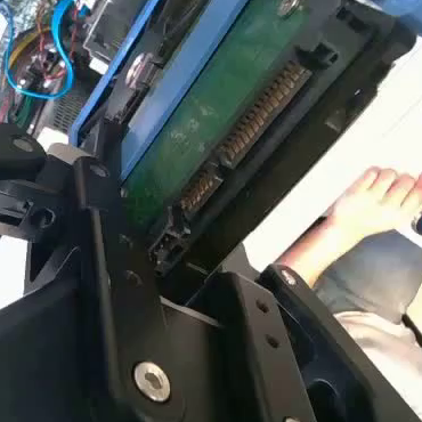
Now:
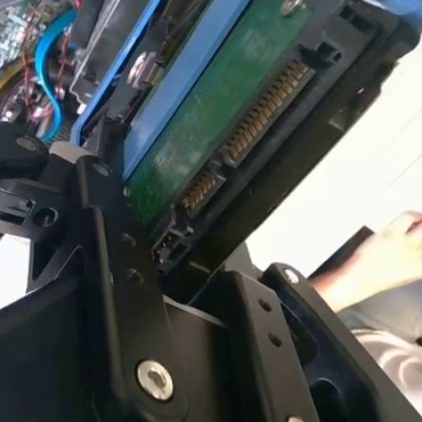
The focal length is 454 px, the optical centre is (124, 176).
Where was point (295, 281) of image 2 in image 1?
on the gripper
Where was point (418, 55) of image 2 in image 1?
hidden
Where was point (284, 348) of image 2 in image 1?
on the gripper
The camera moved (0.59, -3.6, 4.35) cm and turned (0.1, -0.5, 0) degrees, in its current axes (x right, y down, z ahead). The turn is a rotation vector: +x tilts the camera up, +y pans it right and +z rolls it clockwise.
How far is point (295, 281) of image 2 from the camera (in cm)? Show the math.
Match in image 1: it moves with the camera, so can't triangulate
Depth by eye: about 11.6 cm
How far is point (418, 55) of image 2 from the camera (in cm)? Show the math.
Match in image 1: hidden, so can't triangulate
Depth by eye: about 38.8 cm
